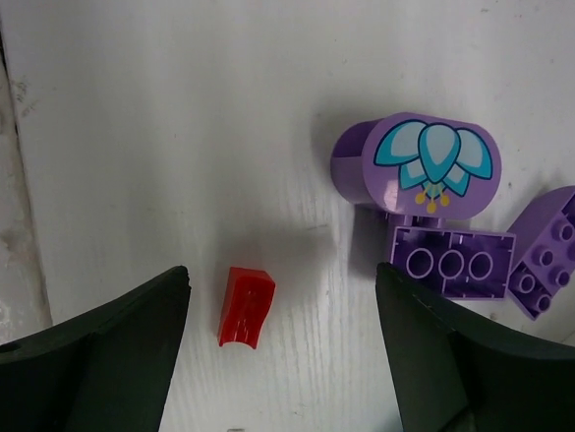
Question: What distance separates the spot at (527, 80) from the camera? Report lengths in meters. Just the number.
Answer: 0.191

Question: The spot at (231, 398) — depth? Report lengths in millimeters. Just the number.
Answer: 171

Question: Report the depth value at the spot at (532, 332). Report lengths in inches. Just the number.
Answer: 8.4

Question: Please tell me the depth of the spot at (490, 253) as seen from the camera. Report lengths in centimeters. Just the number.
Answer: 17.4

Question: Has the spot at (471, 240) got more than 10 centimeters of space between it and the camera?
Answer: yes

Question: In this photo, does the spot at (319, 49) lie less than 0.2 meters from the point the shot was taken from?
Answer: yes

